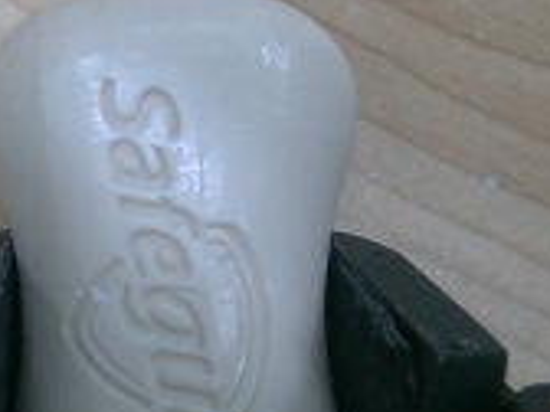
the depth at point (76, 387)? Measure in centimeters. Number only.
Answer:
7.7
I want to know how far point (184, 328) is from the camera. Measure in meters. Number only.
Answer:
0.079
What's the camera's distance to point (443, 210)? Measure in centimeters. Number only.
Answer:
12.2
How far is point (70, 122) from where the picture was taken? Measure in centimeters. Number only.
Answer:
7.9
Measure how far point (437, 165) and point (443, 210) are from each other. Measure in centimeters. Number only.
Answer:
0.8
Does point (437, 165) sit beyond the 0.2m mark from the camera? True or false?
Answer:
false
